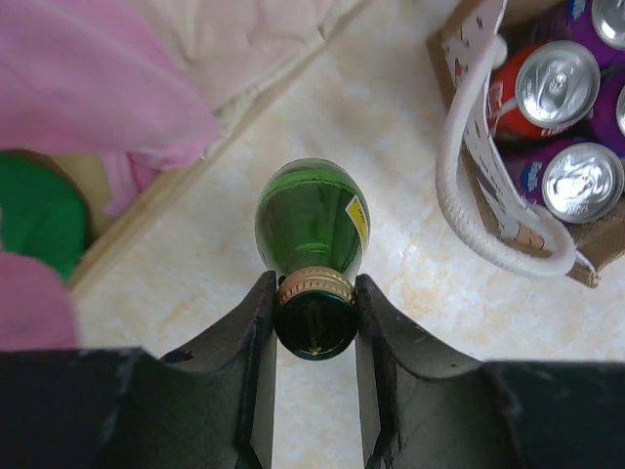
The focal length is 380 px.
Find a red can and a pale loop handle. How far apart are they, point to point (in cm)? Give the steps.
Red can: at (543, 90), depth ≈ 25.3 cm
Pale loop handle: at (467, 229), depth ≈ 16.2 cm
Offset in the image plane ≈ 12.9 cm
Depth offset = 25.3 - 16.2 = 9.1 cm
Distance = sqrt(offset in the image plane^2 + depth offset^2) = sqrt(12.9^2 + 9.1^2) = 15.8 cm
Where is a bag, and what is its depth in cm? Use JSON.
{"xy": [561, 246], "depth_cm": 19.7}
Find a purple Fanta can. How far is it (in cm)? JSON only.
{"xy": [593, 23], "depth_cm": 24.6}
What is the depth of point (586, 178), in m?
0.259
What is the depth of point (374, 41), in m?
0.364
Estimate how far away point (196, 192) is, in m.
0.400
